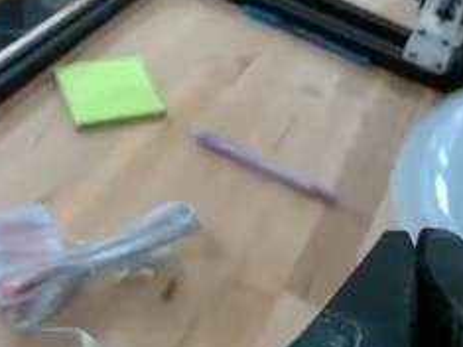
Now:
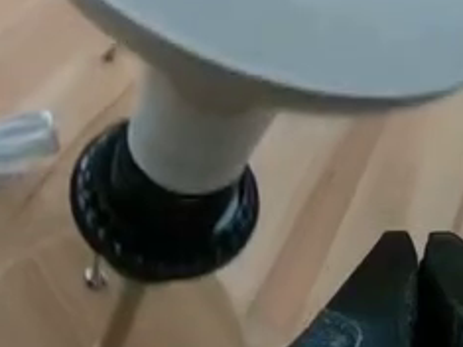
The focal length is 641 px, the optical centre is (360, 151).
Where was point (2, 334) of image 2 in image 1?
out of view
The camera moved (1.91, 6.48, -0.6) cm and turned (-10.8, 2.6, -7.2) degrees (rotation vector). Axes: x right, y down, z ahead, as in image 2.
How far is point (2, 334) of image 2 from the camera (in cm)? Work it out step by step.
Same point in image 1: out of view, so can't triangulate
Depth by eye ~ 32.9 cm
